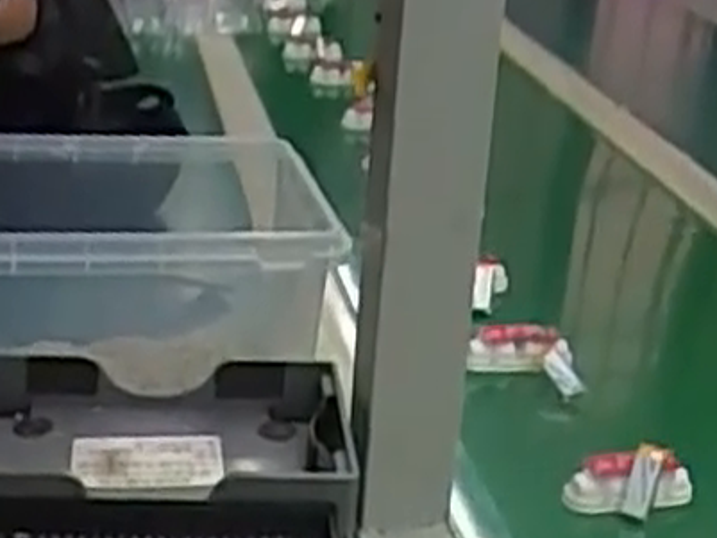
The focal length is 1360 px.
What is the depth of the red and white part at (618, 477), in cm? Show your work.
Edge pixels: (561, 499), (689, 471)
True span ≈ 6.1 cm
Apparent span = √((689 - 561)² + (499 - 471)²) = 131 px
Distance from the camera = focal length × true span / apparent span = 1360 × 6.1 / 131 = 63.3 cm
